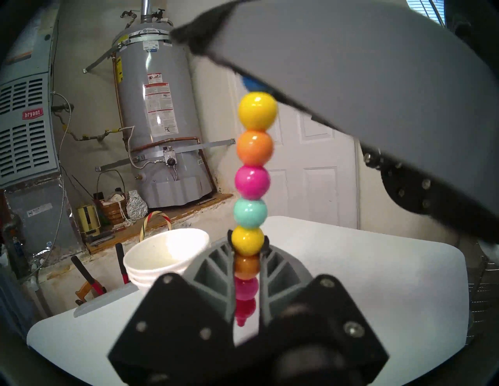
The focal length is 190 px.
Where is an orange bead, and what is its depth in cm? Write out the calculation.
Location: (255, 145)
Opposite edges: (254, 165), (255, 130)
Size in pixels = √((255 - 254)² + (165 - 130)²) = 35 px
True size ≈ 1.5 cm
Distance from the camera = focal length · true size / size in pixels = 190 · 1.5 / 35 = 8.1 cm
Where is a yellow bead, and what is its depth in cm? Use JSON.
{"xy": [257, 106], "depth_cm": 7.4}
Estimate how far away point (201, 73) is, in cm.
155.4
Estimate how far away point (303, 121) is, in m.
1.185
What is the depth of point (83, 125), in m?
1.338
